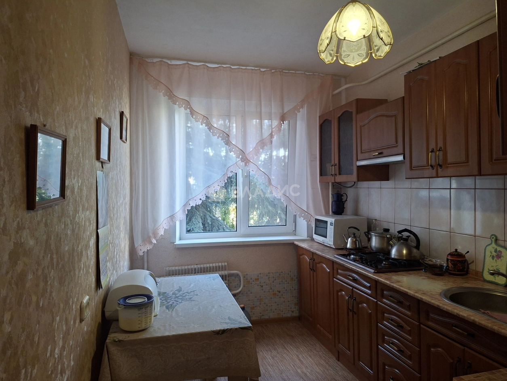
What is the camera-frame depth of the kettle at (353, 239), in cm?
316.4
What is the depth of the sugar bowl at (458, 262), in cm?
224.7
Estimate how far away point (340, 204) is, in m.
3.571
